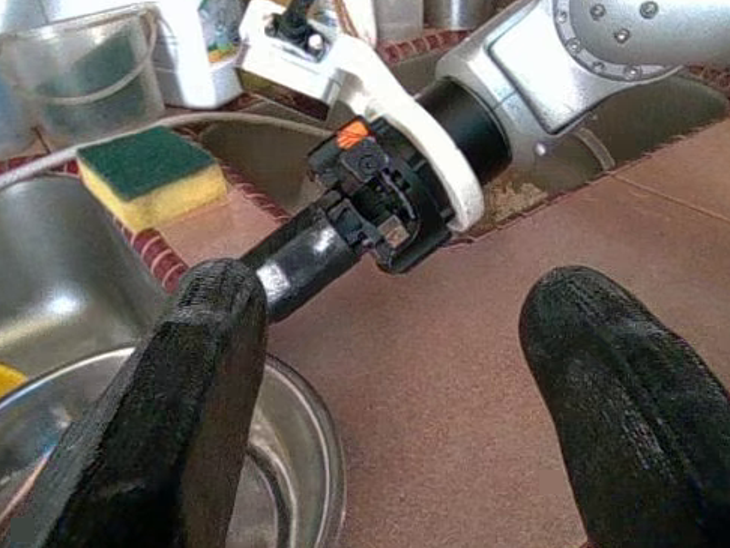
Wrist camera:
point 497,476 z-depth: 21.3cm
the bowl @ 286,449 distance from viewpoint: 22.4cm
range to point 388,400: 24.5cm
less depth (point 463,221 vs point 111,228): point 463,221
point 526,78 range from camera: 22.8cm
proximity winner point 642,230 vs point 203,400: point 203,400
